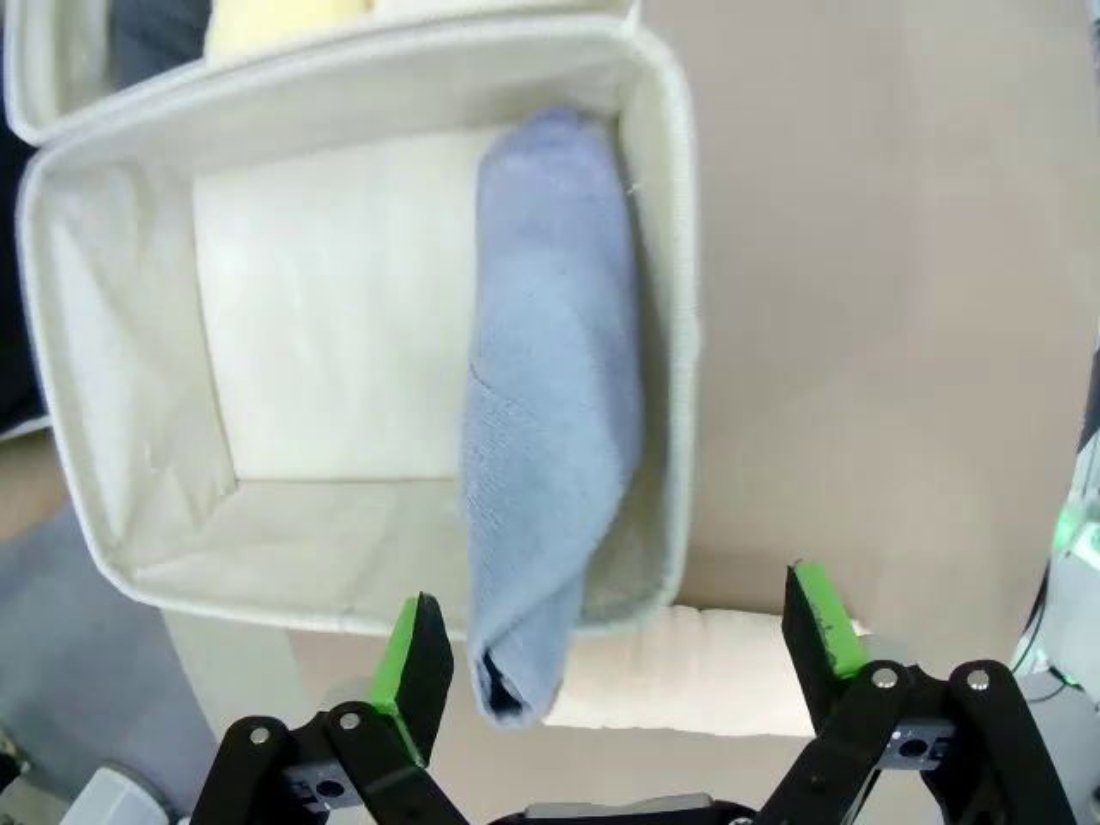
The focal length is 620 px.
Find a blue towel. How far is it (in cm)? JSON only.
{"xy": [552, 439], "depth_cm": 21.8}
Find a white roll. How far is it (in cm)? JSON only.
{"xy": [700, 671], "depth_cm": 33.0}
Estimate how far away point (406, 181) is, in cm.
31.2
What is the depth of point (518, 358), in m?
0.23
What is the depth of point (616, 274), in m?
0.25
